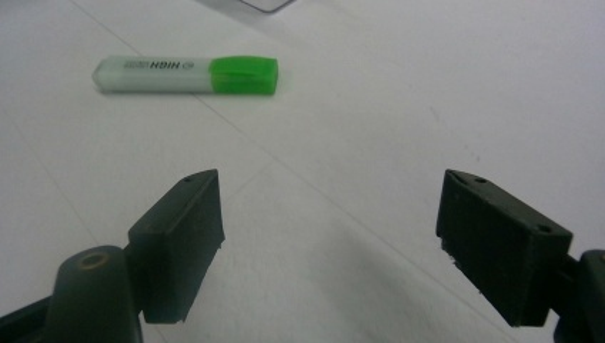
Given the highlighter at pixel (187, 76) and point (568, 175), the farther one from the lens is the highlighter at pixel (187, 76).
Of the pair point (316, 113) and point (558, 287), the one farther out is point (316, 113).
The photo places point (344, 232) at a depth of one hundred forty-eight millimetres.
